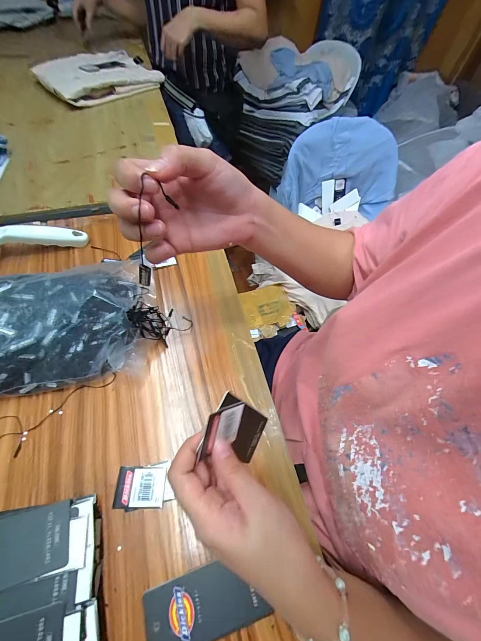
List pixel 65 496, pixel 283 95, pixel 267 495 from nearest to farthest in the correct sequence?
pixel 267 495 → pixel 65 496 → pixel 283 95

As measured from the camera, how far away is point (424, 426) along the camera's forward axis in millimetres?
187

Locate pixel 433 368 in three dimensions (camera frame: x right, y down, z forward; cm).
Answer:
(13.8, 3.4, 19.1)

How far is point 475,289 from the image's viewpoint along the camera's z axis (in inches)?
6.68

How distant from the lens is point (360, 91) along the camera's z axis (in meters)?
2.12

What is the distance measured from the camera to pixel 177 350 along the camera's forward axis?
14.32 inches

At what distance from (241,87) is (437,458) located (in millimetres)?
1659

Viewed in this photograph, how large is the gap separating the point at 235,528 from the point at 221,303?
0.28 metres

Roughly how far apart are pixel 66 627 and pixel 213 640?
0.391 feet

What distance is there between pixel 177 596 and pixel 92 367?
0.784ft

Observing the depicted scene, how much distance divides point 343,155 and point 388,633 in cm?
110.6

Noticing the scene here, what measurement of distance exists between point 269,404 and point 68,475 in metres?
0.23

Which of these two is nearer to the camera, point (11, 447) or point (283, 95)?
point (11, 447)

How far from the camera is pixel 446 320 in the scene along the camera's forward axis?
0.595 feet

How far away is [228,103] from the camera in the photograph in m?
0.97

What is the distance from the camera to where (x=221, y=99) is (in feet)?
3.04

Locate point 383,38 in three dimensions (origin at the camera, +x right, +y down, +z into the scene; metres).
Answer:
(0.991, -1.950, 1.851)

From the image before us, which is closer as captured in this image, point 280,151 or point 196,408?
point 196,408

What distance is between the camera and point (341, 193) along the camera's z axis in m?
1.00

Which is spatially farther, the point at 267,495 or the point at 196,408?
the point at 196,408

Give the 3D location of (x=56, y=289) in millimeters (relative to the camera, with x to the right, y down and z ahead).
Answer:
(-242, -41, 352)

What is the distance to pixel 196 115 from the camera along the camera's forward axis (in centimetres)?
86.2

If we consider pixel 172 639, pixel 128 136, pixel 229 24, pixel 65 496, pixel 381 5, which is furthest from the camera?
pixel 381 5
